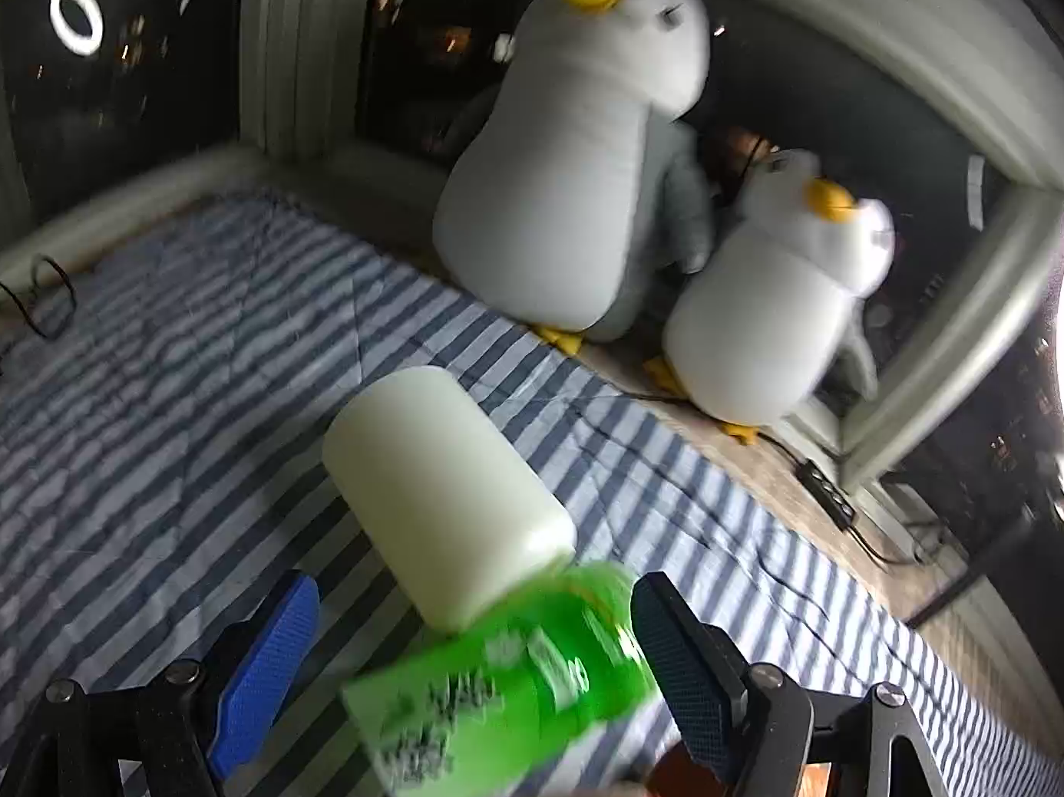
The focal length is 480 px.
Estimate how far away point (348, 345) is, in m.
0.291
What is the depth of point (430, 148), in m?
0.462
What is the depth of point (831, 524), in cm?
30.0
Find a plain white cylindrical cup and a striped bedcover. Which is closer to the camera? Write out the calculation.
Plain white cylindrical cup: pixel (451, 507), depth ~ 16.5 cm
Striped bedcover: pixel (140, 479), depth ~ 21.1 cm
Depths: 16.5 < 21.1
Closer: plain white cylindrical cup
